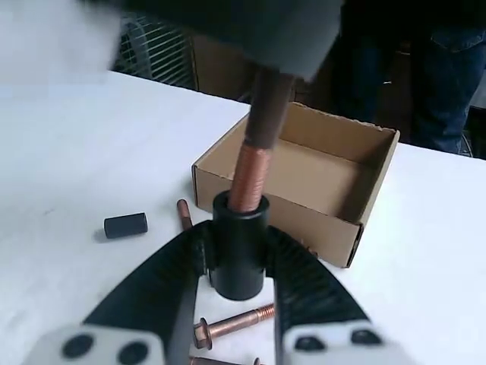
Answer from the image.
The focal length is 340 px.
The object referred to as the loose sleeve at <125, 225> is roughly 35 millimeters long.
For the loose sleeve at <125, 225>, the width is 19 millimeters.
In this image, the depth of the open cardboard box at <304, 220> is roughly 271 millimeters.
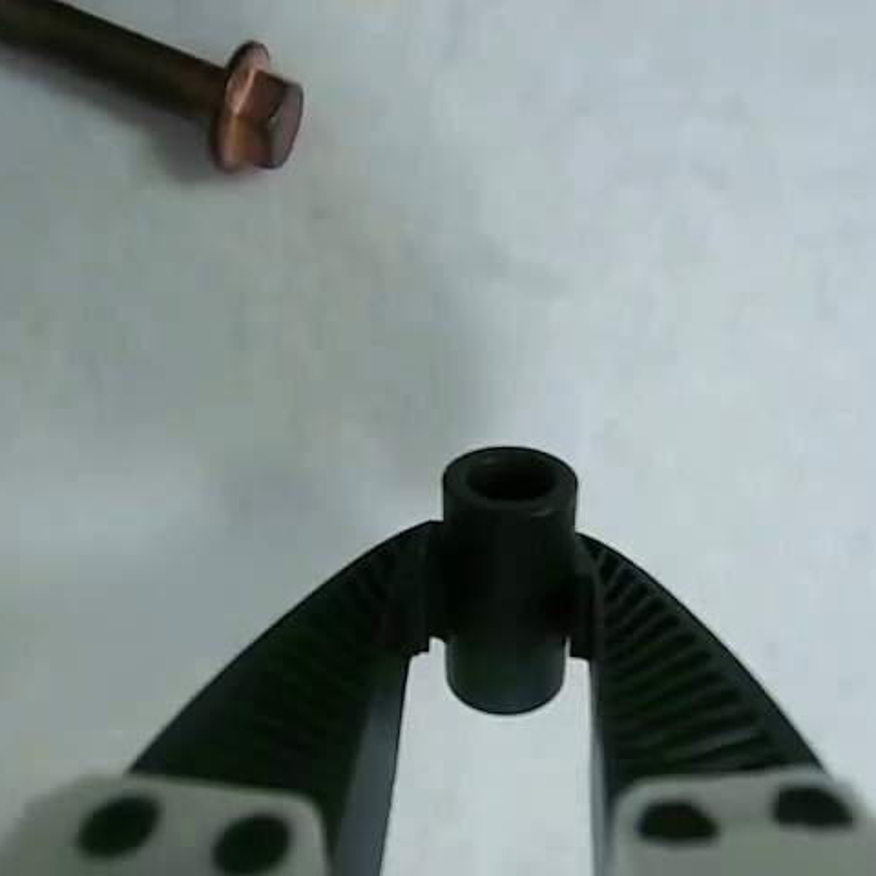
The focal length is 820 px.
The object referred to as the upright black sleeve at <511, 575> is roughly 41 millimeters long.
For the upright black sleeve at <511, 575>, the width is 21 millimeters.
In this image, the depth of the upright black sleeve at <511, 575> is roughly 115 millimeters.
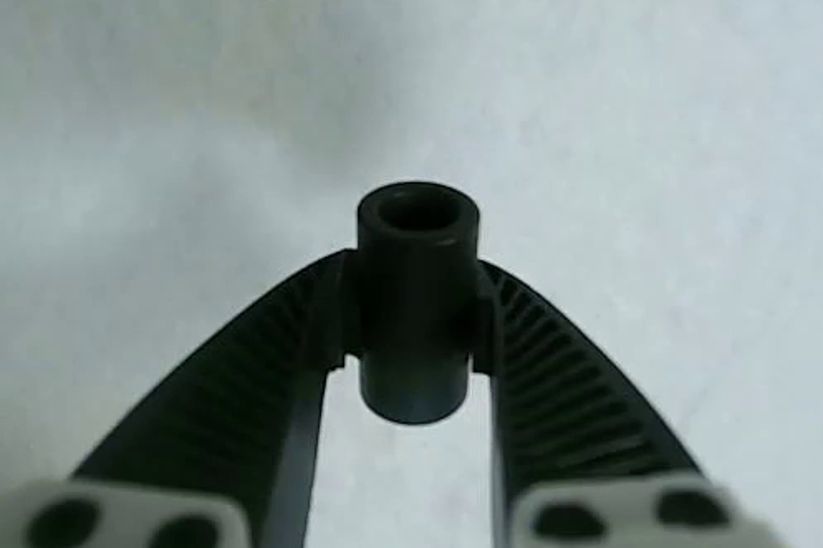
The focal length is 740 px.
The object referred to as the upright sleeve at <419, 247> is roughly 42 millimeters long.
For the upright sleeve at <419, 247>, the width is 20 millimeters.
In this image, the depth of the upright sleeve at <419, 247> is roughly 111 millimeters.
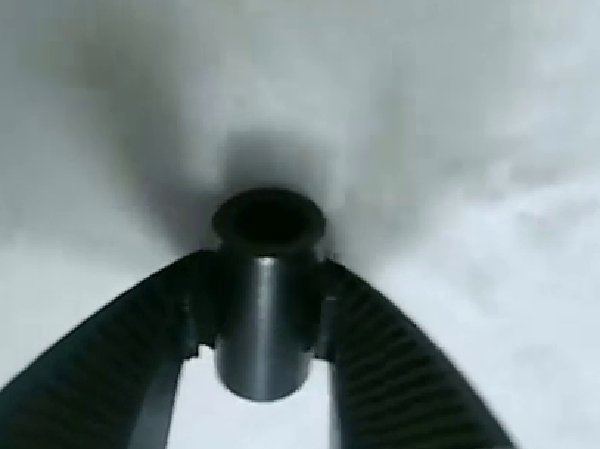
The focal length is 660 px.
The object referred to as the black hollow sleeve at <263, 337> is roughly 41 millimeters long.
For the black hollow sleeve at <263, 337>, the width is 18 millimeters.
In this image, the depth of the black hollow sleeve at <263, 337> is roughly 120 millimeters.
